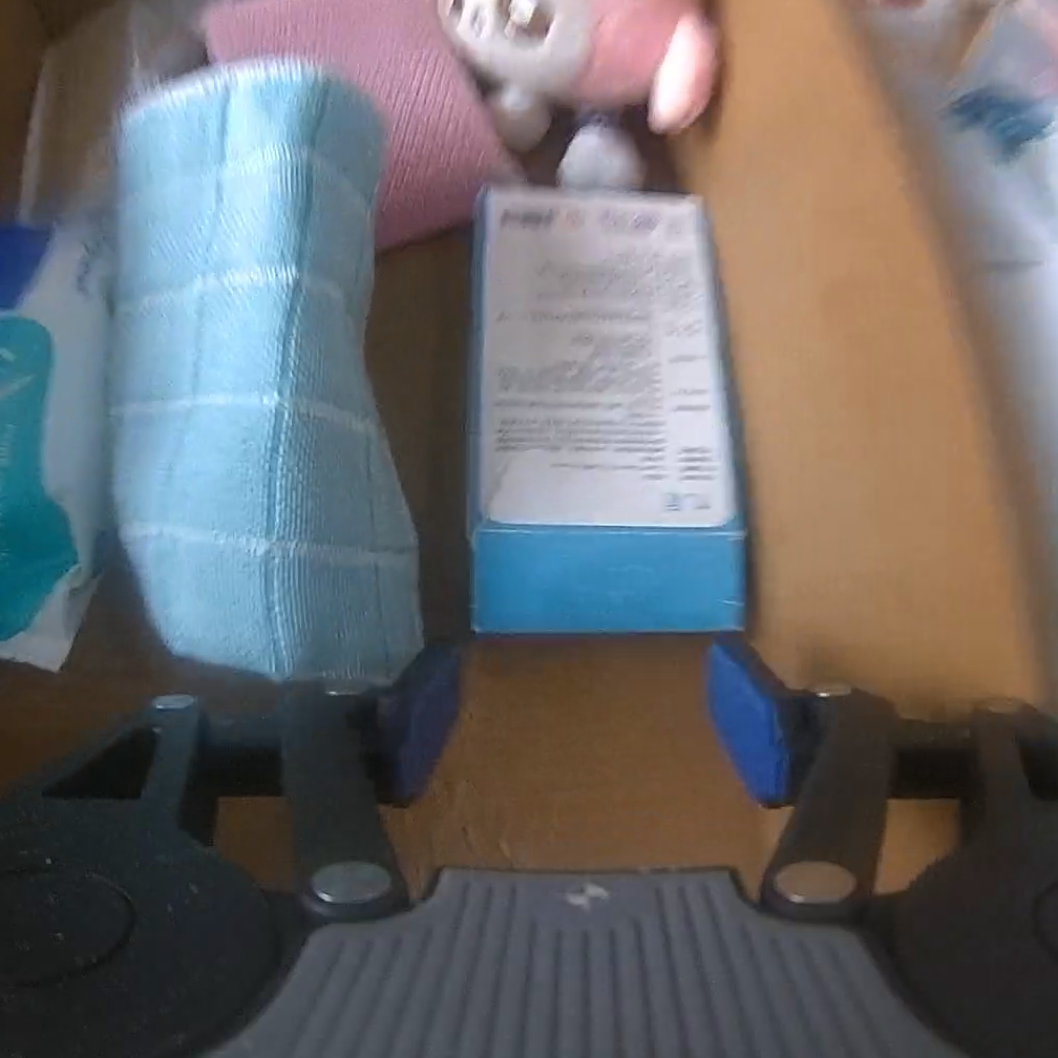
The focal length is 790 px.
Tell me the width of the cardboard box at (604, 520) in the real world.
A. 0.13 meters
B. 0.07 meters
B
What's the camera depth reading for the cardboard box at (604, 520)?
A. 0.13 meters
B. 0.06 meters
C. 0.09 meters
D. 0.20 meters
D
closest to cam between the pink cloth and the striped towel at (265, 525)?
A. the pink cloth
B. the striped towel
B
